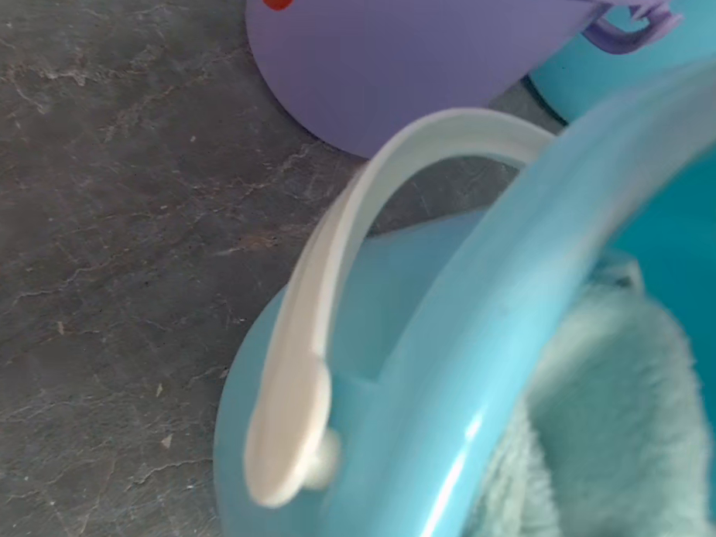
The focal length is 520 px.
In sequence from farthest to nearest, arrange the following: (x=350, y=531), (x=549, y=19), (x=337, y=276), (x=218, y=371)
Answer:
(x=218, y=371)
(x=549, y=19)
(x=337, y=276)
(x=350, y=531)

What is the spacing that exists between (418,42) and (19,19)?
0.704 ft

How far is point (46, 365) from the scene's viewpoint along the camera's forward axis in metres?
0.240

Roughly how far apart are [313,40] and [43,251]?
0.546 feet

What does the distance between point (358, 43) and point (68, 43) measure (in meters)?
0.164

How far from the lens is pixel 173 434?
0.252m

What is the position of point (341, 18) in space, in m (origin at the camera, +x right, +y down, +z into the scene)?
(-0.008, -0.105, 0.246)

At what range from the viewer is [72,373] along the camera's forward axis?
0.797 ft

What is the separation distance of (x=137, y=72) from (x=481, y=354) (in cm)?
30.0

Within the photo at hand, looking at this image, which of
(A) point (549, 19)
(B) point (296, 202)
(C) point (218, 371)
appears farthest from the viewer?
(B) point (296, 202)

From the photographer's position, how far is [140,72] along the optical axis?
0.992 ft

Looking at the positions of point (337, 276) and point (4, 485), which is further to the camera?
point (4, 485)

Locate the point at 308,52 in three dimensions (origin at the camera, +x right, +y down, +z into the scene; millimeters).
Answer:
(-26, -104, 280)

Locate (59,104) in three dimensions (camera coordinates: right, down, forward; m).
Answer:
(-0.158, -0.081, 0.279)

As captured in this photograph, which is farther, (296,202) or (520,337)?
(296,202)

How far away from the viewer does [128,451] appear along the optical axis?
24.2 cm

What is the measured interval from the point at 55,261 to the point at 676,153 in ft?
0.871

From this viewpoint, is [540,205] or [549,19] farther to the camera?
[549,19]

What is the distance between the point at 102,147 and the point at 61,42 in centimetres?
6.1

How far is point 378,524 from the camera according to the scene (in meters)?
0.058

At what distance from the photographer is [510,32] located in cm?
22.4

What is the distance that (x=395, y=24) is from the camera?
0.757 feet

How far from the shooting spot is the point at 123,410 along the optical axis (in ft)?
0.810
